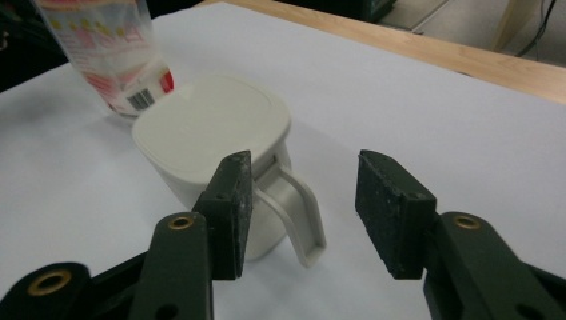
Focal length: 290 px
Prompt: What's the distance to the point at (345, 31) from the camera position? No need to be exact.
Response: 18 in

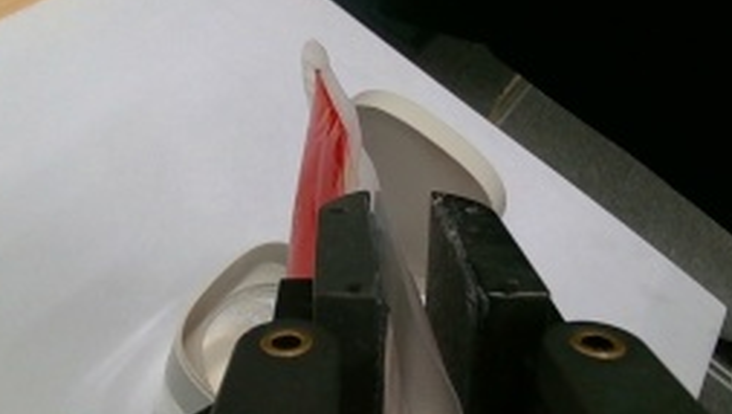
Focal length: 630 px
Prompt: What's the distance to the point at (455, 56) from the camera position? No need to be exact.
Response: 57 in

